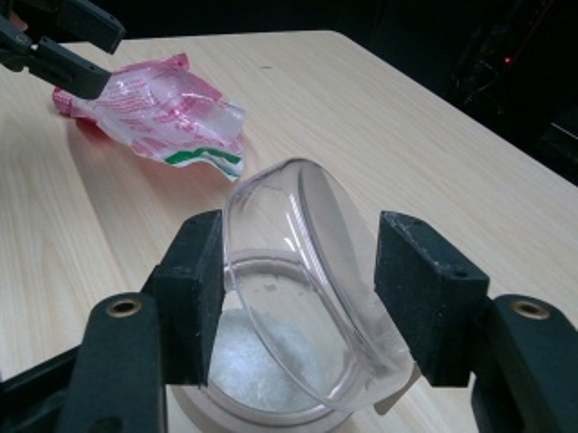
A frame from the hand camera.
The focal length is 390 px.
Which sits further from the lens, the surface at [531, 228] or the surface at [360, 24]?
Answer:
the surface at [360, 24]
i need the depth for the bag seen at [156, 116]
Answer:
approx. 12.5 inches
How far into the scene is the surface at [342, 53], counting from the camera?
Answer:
approx. 24.6 inches
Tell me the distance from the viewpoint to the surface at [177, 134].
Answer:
approx. 11.9 inches
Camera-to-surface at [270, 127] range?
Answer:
approx. 16.6 inches
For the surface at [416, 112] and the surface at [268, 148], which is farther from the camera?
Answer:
the surface at [416, 112]
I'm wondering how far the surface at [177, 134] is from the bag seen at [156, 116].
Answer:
approx. 1.3 inches
